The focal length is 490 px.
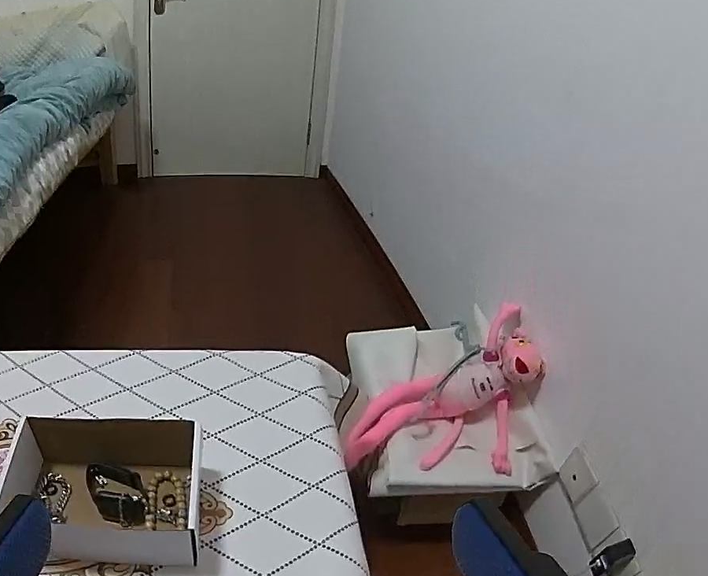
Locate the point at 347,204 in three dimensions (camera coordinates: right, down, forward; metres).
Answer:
(-0.022, -0.362, 2.089)

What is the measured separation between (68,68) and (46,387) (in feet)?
5.09

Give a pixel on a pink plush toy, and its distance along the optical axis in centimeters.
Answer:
(458, 393), 90.5 centimeters

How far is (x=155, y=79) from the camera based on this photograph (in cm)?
198.0

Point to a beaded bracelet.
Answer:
(168,496)

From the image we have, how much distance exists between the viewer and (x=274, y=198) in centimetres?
218.3

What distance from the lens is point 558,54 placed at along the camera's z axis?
0.78 metres

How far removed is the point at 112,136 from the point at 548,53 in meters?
1.93

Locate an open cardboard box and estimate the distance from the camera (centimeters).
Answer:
[128,543], 31.5 centimeters

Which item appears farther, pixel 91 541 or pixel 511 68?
pixel 511 68

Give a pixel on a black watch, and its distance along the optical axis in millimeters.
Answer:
(113, 492), 359 millimeters

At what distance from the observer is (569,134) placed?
0.79m

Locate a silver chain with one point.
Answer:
[53, 487]

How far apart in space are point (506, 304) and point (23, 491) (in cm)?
90.5

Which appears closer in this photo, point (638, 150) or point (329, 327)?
point (638, 150)

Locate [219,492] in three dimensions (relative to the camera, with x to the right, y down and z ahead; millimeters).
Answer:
(-126, 197, 424)

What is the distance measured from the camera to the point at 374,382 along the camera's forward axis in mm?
957

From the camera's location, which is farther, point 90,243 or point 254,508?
point 90,243

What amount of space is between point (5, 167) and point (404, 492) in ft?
3.48

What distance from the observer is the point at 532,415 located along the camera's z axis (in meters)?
0.87

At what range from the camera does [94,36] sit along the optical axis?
5.374 ft

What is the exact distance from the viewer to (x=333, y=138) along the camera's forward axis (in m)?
2.31
